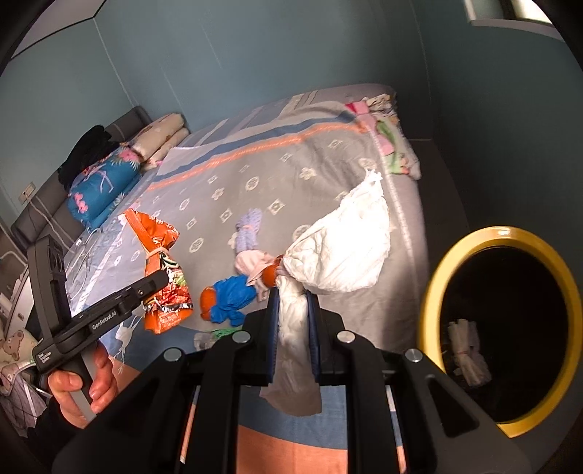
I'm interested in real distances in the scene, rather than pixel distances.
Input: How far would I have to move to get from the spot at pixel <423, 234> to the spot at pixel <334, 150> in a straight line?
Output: Roughly 31.2 cm.
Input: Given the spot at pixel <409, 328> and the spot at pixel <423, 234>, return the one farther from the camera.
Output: That would be the spot at pixel <423, 234>.
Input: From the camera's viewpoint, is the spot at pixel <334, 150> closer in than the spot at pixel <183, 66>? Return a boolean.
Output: true
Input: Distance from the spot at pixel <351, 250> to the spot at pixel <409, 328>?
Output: I get 22.5 cm.
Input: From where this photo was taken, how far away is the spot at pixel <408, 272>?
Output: It's about 30.8 cm away.
